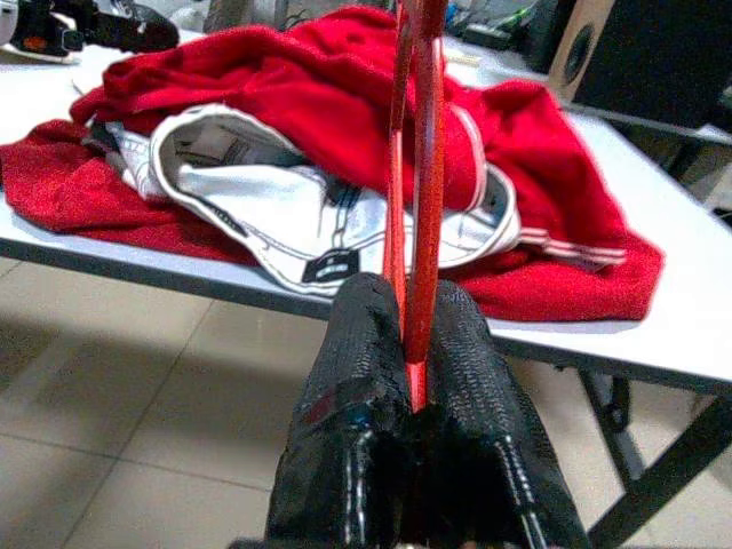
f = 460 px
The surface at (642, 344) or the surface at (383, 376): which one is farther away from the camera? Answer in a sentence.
Depth comparison of the surface at (642, 344) and the surface at (383, 376): the farther is the surface at (642, 344).

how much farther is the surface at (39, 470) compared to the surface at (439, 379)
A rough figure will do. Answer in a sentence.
How much farther the surface at (39, 470) is than the surface at (439, 379) from the camera: 795 millimetres.

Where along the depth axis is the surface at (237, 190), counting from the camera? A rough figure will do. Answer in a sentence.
From where the picture was taken, the surface at (237, 190) is about 295 millimetres away.

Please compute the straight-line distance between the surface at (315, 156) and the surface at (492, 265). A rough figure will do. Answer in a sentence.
The actual distance between the surface at (315, 156) and the surface at (492, 265) is close to 136 millimetres.

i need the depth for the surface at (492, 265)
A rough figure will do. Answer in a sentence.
Seen from the camera, the surface at (492, 265) lies at a depth of 298 millimetres.

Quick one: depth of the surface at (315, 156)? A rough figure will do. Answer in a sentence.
The estimated depth of the surface at (315, 156) from the camera is 308 millimetres.

